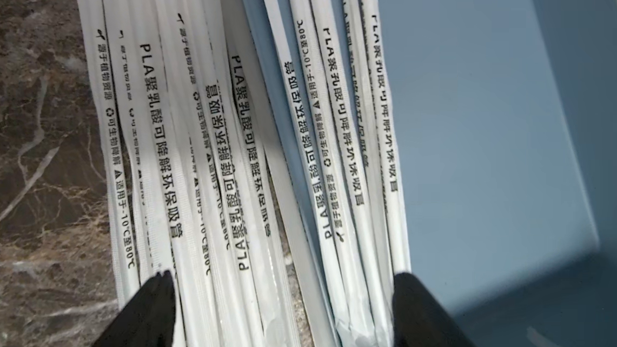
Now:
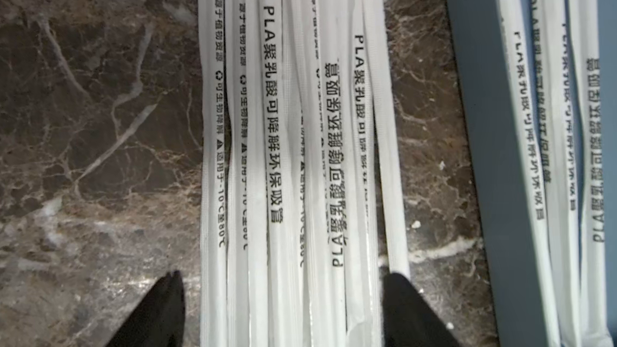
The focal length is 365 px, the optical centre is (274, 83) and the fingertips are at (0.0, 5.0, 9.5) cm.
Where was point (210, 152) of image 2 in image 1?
[111, 182]
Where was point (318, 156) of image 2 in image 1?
[206, 170]
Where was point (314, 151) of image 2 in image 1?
[202, 166]
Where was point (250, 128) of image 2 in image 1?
[143, 155]
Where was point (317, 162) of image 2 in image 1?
[206, 176]
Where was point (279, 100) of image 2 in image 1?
[165, 125]
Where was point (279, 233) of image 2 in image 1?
[180, 247]
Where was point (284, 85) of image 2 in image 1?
[170, 112]
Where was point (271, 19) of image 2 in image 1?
[148, 55]
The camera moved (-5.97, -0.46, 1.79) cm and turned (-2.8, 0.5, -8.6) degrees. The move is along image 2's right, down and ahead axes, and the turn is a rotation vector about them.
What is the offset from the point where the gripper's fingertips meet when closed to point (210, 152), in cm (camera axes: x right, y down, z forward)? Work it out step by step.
Match in image 1: (111, 182)
Lens distortion: small
Corrected for the turn = (111, 182) rotated by (2.8, -0.5, 8.6) degrees = (97, 138)
Disparity in x = 97 - 210 = -113 px
Pixels from centre = 97 - 274 = -177 px
Depth = (focal length · move right - pixels from centre · move ahead) / disparity = (365 · (-5.97) - (-177) · 1.79) / (-113) = (-2179.05 - (-316.83)) / (-113) = -1862.22 / (-113) = 16.5 cm
Right of the camera ≈ -2.9 cm
Down from the camera ≈ 2.9 cm
Offset = (right, down, depth) - fingertips = (-2.9, 2.9, 16.5) - (0.0, 5.0, 9.5) = (-2.9, -2.1, 7.0) cm
Would the fingertips close on that exact spot? no
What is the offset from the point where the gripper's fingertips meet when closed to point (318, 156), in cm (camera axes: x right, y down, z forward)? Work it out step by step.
Match in image 1: (206, 170)
Lens distortion: small
Corrected for the turn = (206, 170) rotated by (2.8, -0.5, 8.6) degrees = (193, 140)
Disparity in x = 193 - 318 = -125 px
Pixels from centre = 193 - 274 = -81 px
Depth = (focal length · move right - pixels from centre · move ahead) / disparity = (365 · (-5.97) - (-81) · 1.79) / (-125) = (-2179.05 - (-144.99)) / (-125) = -2034.06 / (-125) = 16.3 cm
Right of the camera ≈ 1.9 cm
Down from the camera ≈ 3.1 cm
Offset = (right, down, depth) - fingertips = (1.9, 3.1, 16.3) - (0.0, 5.0, 9.5) = (1.9, -1.9, 6.8) cm
Would the fingertips close on that exact spot? no
